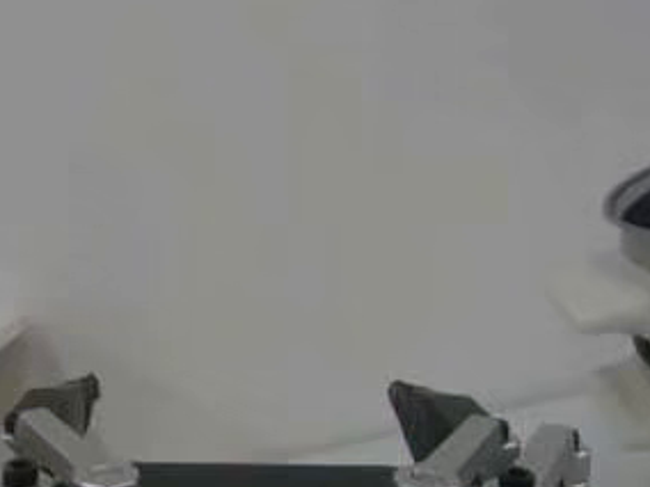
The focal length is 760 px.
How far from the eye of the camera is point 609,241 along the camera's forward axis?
2.214ft

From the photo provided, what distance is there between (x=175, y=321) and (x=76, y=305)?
0.100 m

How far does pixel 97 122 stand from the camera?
2.230ft

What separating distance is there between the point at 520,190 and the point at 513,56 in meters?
0.114

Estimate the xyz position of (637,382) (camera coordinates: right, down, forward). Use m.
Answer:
(0.152, 0.068, 0.399)

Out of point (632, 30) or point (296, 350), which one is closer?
point (632, 30)

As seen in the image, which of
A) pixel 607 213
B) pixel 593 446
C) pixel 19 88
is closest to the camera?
pixel 607 213

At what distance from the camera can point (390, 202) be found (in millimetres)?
679

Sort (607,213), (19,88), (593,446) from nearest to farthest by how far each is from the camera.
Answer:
(607,213) < (593,446) < (19,88)

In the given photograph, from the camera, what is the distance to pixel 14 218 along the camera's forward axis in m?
0.702

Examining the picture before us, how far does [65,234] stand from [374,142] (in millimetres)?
304

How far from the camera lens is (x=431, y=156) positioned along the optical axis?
66.9 cm

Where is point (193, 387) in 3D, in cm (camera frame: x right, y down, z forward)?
(-12.9, 13.9, 72.5)

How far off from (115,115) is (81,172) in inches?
2.55

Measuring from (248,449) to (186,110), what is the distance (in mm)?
329

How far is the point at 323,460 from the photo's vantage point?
2.324 ft

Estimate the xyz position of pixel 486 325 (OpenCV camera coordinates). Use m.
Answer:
(0.139, 0.072, 0.695)

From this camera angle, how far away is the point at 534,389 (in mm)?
704

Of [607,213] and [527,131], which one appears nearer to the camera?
[607,213]

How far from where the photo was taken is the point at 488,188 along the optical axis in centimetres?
67.1

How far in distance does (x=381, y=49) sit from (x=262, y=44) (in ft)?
0.339

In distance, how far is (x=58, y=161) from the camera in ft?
2.260

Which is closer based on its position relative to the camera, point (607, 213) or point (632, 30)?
point (607, 213)
